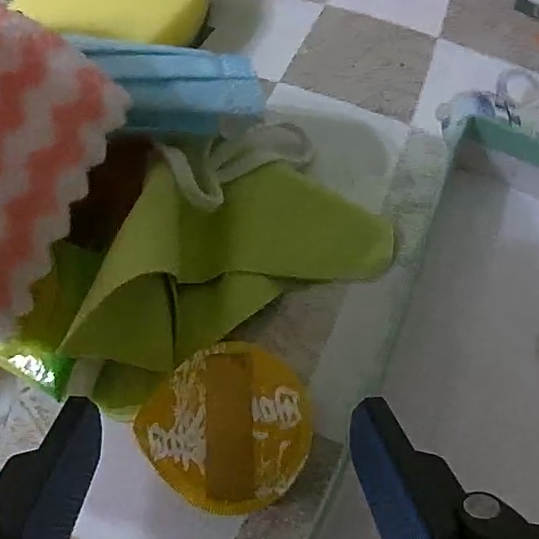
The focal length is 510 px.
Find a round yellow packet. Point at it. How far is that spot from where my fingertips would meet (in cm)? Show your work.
Where the fingertips would meet: at (224, 411), depth ≈ 12.9 cm
Round yellow packet: at (228, 450), depth ≈ 14.2 cm
Forward = object depth - fingertip depth = 14.2 - 12.9 = 1.3 cm
Right of the fingertips ≈ 0.1 cm
Down from the fingertips ≈ 1.6 cm
Distance = √(forward² + right² + down²) = √(1.3² + 0.1² + 1.6²) = 2.1 cm
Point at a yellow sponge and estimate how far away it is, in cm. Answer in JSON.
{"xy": [111, 2], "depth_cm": 21.6}
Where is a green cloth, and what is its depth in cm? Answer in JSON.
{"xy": [211, 268], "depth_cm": 17.0}
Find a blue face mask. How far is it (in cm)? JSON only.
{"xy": [186, 85], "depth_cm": 14.7}
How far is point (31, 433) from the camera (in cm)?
16.6
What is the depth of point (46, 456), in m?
0.088
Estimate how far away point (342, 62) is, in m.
0.223
